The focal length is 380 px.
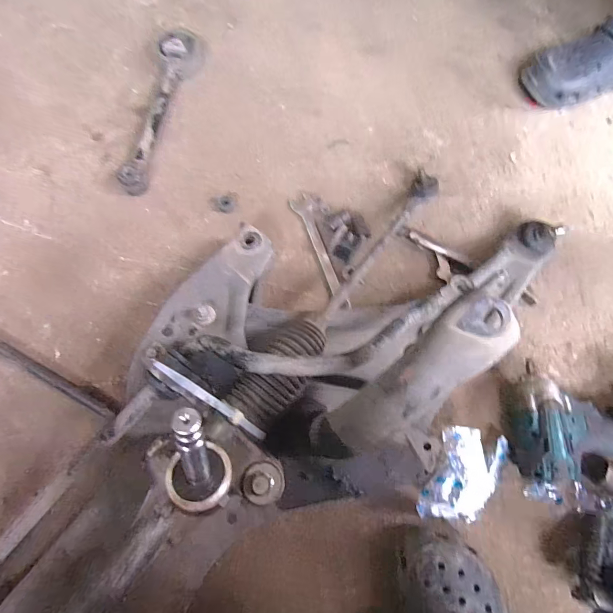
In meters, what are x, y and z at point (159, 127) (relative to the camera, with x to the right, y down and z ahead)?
(-0.232, -0.284, 0.596)

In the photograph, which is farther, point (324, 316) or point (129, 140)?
point (129, 140)

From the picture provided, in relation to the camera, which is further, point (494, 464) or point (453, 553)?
point (494, 464)

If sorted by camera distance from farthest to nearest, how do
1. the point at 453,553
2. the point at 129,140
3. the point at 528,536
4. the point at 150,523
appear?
the point at 129,140 > the point at 528,536 > the point at 453,553 > the point at 150,523

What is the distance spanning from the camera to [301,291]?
54.4 cm

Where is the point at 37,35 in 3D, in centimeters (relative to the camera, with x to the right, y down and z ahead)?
(-46.6, -46.9, 65.2)

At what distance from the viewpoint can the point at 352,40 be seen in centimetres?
68.7

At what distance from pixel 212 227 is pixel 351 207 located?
0.22m

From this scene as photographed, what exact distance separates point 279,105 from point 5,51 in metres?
0.47

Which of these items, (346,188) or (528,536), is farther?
(346,188)

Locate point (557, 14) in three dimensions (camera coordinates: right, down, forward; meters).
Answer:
(0.495, -0.576, 0.741)

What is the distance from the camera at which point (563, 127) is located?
25.76 inches

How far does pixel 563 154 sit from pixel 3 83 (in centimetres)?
94.0

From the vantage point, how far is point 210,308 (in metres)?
0.46

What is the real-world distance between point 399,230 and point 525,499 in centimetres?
39.2

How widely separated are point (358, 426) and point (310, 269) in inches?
11.65

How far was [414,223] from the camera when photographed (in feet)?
1.92

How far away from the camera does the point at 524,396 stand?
47.2 centimetres

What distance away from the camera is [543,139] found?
648 mm

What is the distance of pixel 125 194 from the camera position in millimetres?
576

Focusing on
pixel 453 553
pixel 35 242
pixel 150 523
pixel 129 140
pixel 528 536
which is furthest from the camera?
pixel 129 140

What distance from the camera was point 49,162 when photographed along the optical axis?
580mm

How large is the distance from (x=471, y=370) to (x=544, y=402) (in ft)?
0.77
